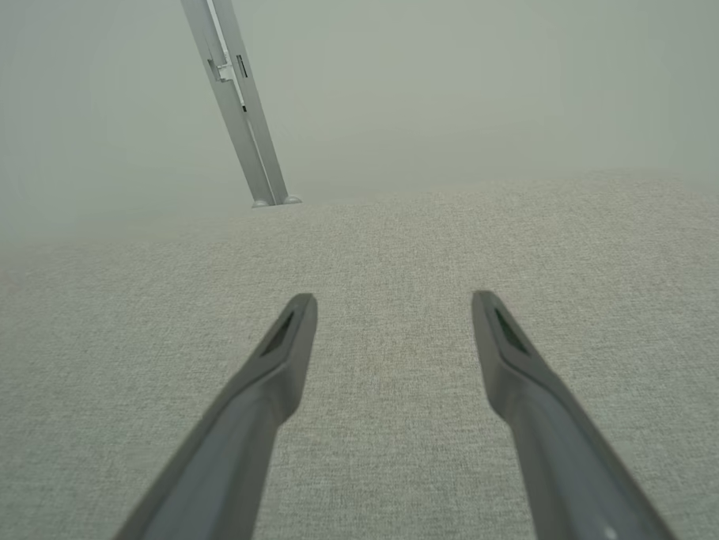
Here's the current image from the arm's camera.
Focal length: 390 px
### how about the spot at pixel x=317, y=70, is it farther than 100 centimetres from the camera
no

### Camera-wise, the spot at pixel x=247, y=445 or the spot at pixel x=271, y=187, which is closer?
the spot at pixel x=247, y=445

### distance from camera to the spot at pixel x=425, y=172?
76.7 centimetres

### Need the closer of the spot at pixel x=673, y=494 and the spot at pixel x=45, y=94 to the camera.
the spot at pixel x=673, y=494

### In this picture, how far from the camera is the spot at pixel x=433, y=156?
74.8 centimetres

### How far are the spot at pixel x=247, y=445 and the spot at pixel x=673, y=494 from each other?
18.8 centimetres

### Any idea how far the spot at pixel x=271, y=187 is from the spot at pixel x=425, y=172?
31.2 centimetres

